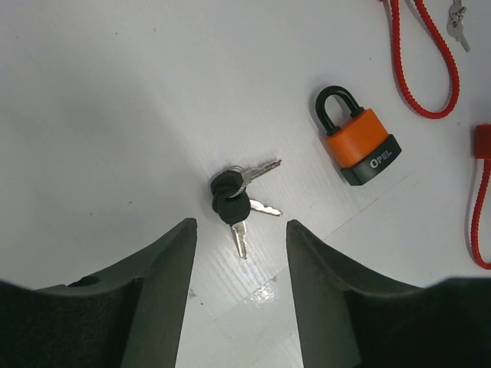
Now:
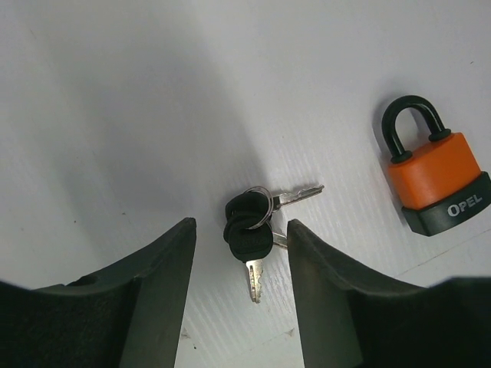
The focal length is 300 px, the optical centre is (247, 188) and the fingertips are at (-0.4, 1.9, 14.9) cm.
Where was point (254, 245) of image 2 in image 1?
[237, 210]
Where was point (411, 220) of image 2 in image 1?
[348, 176]
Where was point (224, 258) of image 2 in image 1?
[214, 222]
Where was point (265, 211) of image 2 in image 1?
[241, 183]
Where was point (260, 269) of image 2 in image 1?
[243, 229]
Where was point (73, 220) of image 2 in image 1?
[89, 212]
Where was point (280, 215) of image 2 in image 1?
[252, 185]
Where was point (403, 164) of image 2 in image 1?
[335, 135]
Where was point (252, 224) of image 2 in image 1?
[233, 193]
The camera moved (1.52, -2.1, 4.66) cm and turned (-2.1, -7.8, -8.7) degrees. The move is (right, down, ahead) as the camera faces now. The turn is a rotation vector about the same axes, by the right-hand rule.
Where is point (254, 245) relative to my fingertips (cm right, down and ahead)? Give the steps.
Match in image 1: (237, 210)
Lens distortion: small
Corrected for the turn = (237, 210) rotated by (2.1, 7.8, 8.7) degrees = (275, 200)
Disparity in y = 200 - 245 = -45 px
Pixels from centre = 200 - 188 = 12 px
Depth = (focal length * move down - pixels from centre * move ahead) / disparity = (300 * (-2.1) - 12 * 4.66) / (-45) = (-630 - 55.92) / (-45) = -685.92 / (-45) = 15.2 cm
Right of the camera = (x - centre x) * depth / focal length = (254 - 247) * 15.2 / 300 = 0.4 cm
Down from the camera = (y - centre y) * depth / focal length = (245 - 188) * 15.2 / 300 = 2.9 cm
Offset = (right, down, depth) - fingertips = (0.4, 2.9, 15.2) - (-0.4, 1.9, 14.9) = (0.8, 1.0, 0.3) cm
Is that point where the fingertips would close? yes
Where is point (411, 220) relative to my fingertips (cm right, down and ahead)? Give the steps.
Match in image 1: (348, 176)
Lens distortion: small
Corrected for the turn = (348, 176) rotated by (2.1, 7.8, 8.7) degrees = (398, 184)
Disparity in y = 184 - 220 = -36 px
Pixels from centre = 184 - 188 = -4 px
Depth = (focal length * move down - pixels from centre * move ahead) / disparity = (300 * (-2.1) - (-4) * 4.66) / (-36) = (-630 - (-18.64)) / (-36) = -611.36 / (-36) = 17.0 cm
Right of the camera = (x - centre x) * depth / focal length = (411 - 247) * 17.0 / 300 = 9.3 cm
Down from the camera = (y - centre y) * depth / focal length = (220 - 188) * 17.0 / 300 = 1.8 cm
Offset = (right, down, depth) - fingertips = (9.3, 1.8, 17.0) - (-0.4, 1.9, 14.9) = (9.7, -0.1, 2.1) cm
Is that point where the fingertips would close? no
